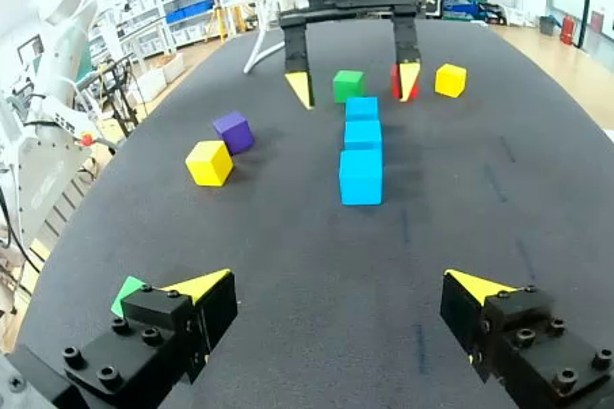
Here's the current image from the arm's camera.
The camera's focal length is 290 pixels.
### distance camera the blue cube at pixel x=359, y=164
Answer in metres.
0.206 m from the camera.

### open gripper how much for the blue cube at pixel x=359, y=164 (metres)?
Looks like 0.029 m.

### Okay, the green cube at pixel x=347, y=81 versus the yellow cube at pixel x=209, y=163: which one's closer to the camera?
The yellow cube is closer to the camera.

